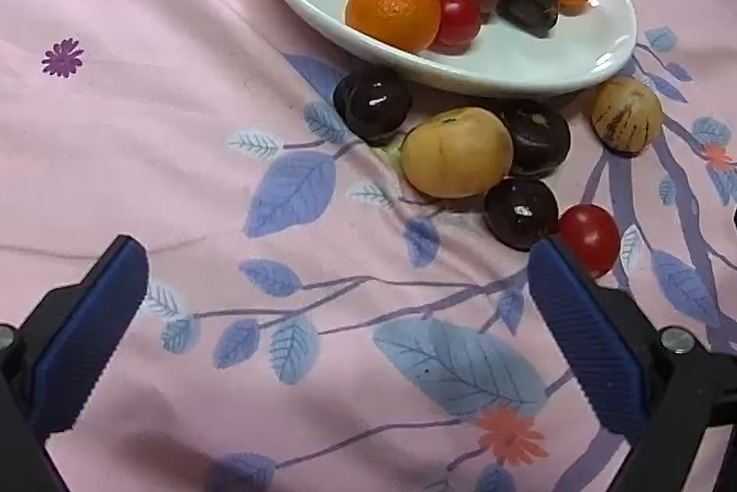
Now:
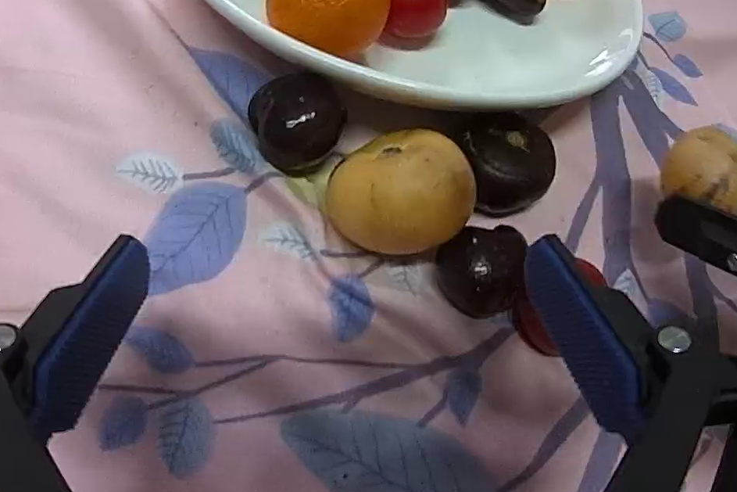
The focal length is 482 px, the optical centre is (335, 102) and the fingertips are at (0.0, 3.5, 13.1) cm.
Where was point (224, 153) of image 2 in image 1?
[316, 128]
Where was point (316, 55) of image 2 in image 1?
[392, 51]
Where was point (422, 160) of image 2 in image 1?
[475, 122]
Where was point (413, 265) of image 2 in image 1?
[466, 213]
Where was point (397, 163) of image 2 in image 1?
[457, 124]
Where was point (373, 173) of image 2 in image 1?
[440, 132]
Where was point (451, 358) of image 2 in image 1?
[501, 281]
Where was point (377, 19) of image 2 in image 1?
[432, 27]
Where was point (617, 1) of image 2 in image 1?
[615, 17]
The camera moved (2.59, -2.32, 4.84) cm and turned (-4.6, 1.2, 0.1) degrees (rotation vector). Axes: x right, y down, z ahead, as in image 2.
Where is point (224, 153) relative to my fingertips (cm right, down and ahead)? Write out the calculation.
In image 1: (316, 128)
Lens distortion: small
Without the rotation = (316, 128) rotated by (4.6, -1.2, -0.1) degrees = (306, 89)
Parallax in x = 306 − 224 = 82 px
Pixels from centre = 306 − 335 = -29 px
Depth = (focal length × move right − pixels from centre × move ahead) ÷ parallax = (482 × 2.59 − (-29) × 4.84) ÷ 82 = (1248.38 − (-140.36)) ÷ 82 = 1388.74 ÷ 82 = 16.9 cm
Right of the camera = (x − centre x) × depth ÷ focal length = (224 − 335) × 16.9 ÷ 482 = -3.9 cm
Down from the camera = (y − centre y) × depth ÷ focal length = (153 − 102) × 16.9 ÷ 482 = 1.8 cm
Offset = (right, down, depth) − fingertips = (-3.9, 1.8, 16.9) − (0.0, 3.5, 13.1) = (-3.9, -1.7, 3.8) cm
Would closing now pinch that exact spot? no
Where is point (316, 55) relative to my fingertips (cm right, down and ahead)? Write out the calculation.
In image 1: (392, 51)
Lens distortion: small
Without the rotation = (392, 51) rotated by (4.6, -1.2, -0.1) degrees = (382, 12)
Parallax in x = 382 − 316 = 66 px
Pixels from centre = 382 − 335 = 47 px
Depth = (focal length × move right − pixels from centre × move ahead) ÷ parallax = (482 × 2.59 − 47 × 4.84) ÷ 66 = (1248.38 − 227.48) ÷ 66 = 1020.9 ÷ 66 = 15.5 cm
Right of the camera = (x − centre x) × depth ÷ focal length = (316 − 335) × 15.5 ÷ 482 = -0.6 cm
Down from the camera = (y − centre y) × depth ÷ focal length = (55 − 102) × 15.5 ÷ 482 = -1.5 cm
Offset = (right, down, depth) − fingertips = (-0.6, -1.5, 15.5) − (0.0, 3.5, 13.1) = (-0.6, -5.0, 2.4) cm
Would closing now pinch that exact spot? no
